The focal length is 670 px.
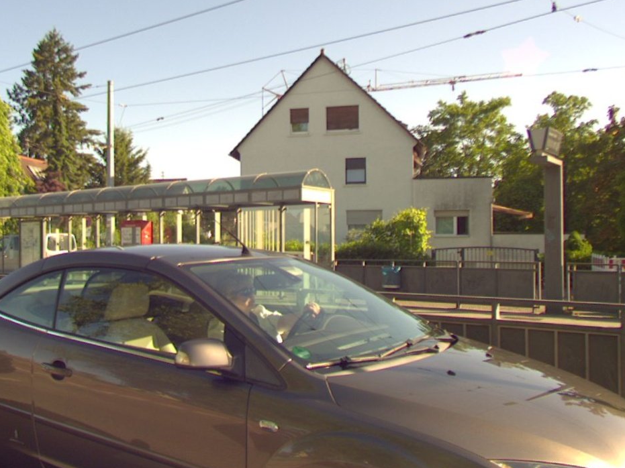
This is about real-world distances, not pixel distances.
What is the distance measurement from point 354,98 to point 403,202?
19.7 feet

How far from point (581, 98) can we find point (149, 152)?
36627mm

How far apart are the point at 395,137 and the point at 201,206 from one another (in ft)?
71.8

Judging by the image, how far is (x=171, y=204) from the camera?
16727mm

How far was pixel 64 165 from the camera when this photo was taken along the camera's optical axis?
174ft

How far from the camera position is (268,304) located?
12.8 ft

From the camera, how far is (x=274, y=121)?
37.2m

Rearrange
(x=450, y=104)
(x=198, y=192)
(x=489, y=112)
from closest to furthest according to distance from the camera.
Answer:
(x=198, y=192) < (x=489, y=112) < (x=450, y=104)

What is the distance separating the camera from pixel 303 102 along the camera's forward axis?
3704cm

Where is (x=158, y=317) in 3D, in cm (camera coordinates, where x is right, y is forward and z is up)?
(-110, 467, -58)

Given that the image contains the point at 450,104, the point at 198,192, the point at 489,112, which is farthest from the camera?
the point at 450,104

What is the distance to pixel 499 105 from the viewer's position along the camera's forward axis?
185 feet

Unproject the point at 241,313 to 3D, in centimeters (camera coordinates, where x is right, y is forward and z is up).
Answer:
(-45, 418, -48)

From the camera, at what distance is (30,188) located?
51888 mm

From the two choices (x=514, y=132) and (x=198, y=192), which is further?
(x=514, y=132)

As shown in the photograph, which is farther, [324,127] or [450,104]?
[450,104]

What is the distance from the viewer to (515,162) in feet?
189

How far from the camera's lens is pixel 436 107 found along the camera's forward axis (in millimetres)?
59580

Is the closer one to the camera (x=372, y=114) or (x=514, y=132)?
(x=372, y=114)

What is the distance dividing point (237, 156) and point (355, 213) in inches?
293

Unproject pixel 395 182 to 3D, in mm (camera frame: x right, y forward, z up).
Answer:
(4195, 36510, 2624)

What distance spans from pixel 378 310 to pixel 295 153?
110 ft

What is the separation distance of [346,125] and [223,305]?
33.3 meters
